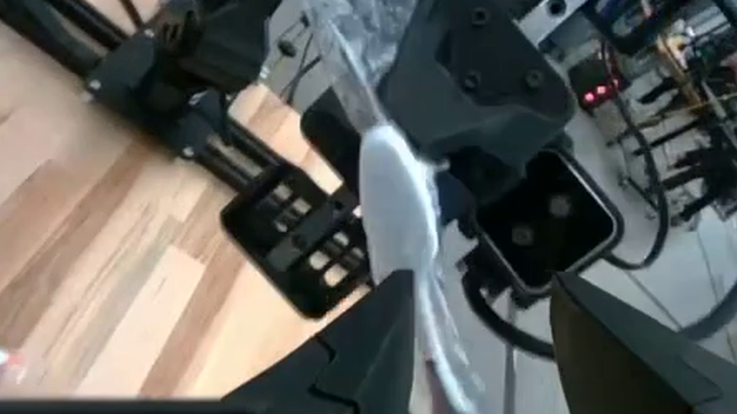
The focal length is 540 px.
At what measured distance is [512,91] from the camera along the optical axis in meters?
0.162

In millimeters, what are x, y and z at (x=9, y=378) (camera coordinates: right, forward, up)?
(-267, 438, -129)

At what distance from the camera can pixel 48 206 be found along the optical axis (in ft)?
1.672

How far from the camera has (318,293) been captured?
0.710 feet

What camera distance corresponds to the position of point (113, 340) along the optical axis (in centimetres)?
49.8

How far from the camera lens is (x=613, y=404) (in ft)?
0.241

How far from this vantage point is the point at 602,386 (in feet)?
0.253

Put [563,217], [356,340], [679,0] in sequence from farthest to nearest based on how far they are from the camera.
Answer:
[563,217] > [679,0] > [356,340]

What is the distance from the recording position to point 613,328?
0.246 feet

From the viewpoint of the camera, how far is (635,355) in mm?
67

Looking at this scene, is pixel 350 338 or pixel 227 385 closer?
pixel 350 338

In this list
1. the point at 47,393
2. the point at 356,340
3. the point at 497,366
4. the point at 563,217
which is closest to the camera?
the point at 356,340

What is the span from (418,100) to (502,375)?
8.074 ft

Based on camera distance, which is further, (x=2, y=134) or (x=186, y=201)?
(x=186, y=201)

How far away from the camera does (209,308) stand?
57.2 cm

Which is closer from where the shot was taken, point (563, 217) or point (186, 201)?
point (563, 217)

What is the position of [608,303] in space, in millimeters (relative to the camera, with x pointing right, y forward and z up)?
(39, 84, -16)

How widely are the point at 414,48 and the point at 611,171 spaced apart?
16.757 feet

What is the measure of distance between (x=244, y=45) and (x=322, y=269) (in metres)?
0.361

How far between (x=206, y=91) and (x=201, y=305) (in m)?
0.230

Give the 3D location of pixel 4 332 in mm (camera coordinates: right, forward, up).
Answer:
(-278, 449, -96)

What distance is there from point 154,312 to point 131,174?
14.4 cm

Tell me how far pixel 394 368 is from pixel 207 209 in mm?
569
